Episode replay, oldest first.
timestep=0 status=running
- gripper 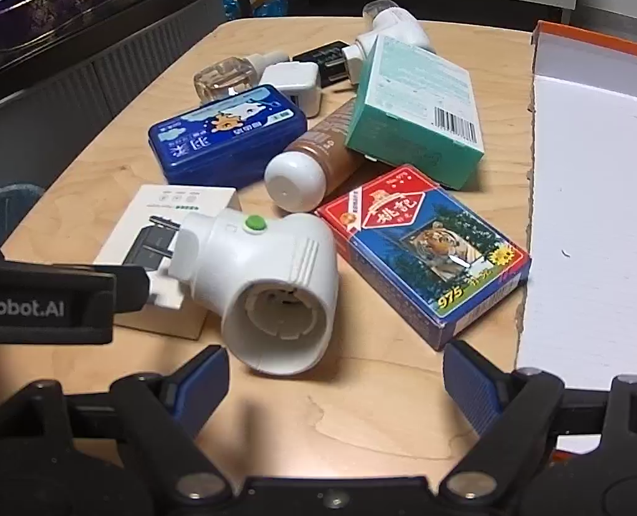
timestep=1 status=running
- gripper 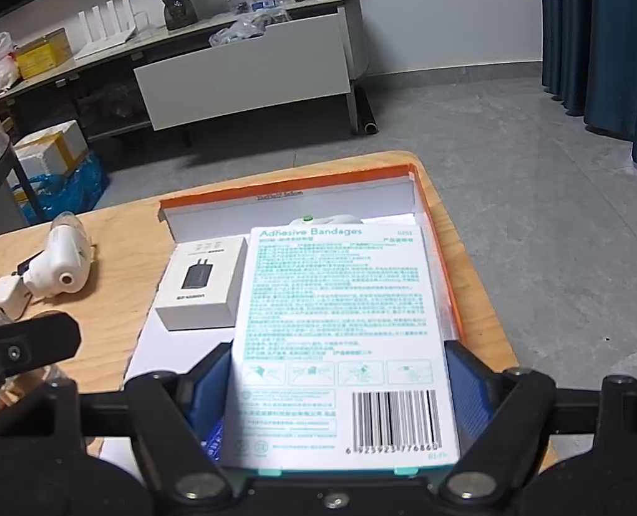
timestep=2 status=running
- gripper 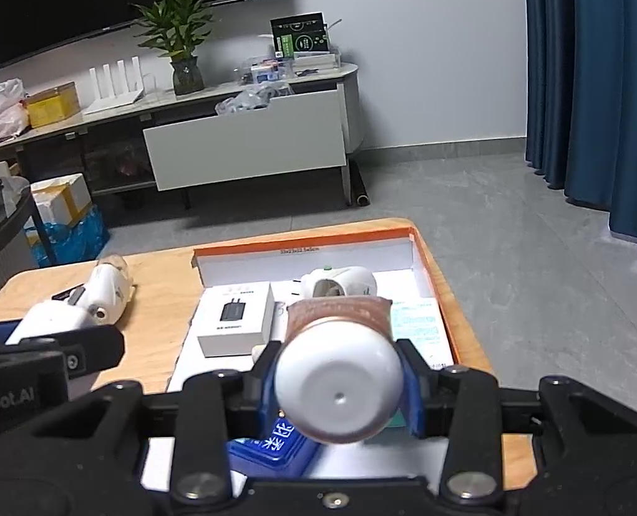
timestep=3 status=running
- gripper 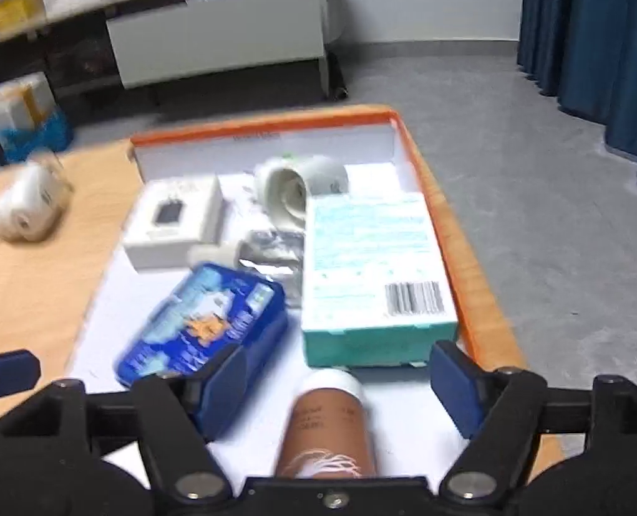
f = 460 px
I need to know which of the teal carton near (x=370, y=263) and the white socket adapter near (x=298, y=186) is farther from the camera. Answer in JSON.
{"answer": "white socket adapter"}
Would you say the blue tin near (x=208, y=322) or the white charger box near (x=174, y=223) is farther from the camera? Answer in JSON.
{"answer": "white charger box"}
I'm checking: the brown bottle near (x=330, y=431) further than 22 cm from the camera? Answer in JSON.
{"answer": false}
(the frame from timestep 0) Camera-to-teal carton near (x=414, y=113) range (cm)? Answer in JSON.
{"answer_cm": 23.3}
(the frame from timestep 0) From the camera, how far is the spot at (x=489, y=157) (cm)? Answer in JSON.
{"answer_cm": 27.2}
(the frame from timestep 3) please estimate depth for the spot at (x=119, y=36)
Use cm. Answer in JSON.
{"answer_cm": 113.4}
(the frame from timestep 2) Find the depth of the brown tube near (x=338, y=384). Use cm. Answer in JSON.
{"answer_cm": 10.2}
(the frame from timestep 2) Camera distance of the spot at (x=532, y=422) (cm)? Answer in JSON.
{"answer_cm": 8.4}
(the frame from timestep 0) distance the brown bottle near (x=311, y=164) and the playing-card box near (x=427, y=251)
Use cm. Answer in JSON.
{"answer_cm": 7.5}
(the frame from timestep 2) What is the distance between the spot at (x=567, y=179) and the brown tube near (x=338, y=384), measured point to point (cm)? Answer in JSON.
{"answer_cm": 155.5}
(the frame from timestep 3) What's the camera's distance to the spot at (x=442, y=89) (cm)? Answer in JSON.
{"answer_cm": 144.5}
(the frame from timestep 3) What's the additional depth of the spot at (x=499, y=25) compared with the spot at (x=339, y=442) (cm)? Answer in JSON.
{"answer_cm": 139.6}
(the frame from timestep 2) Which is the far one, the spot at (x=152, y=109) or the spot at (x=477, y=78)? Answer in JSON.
{"answer": "spot at (x=477, y=78)"}
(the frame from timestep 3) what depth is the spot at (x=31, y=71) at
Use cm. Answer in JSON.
{"answer_cm": 127.6}
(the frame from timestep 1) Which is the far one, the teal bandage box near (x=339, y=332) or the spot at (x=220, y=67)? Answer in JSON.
{"answer": "spot at (x=220, y=67)"}
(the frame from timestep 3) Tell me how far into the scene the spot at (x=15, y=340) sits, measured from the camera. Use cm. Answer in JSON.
{"answer_cm": 27.7}
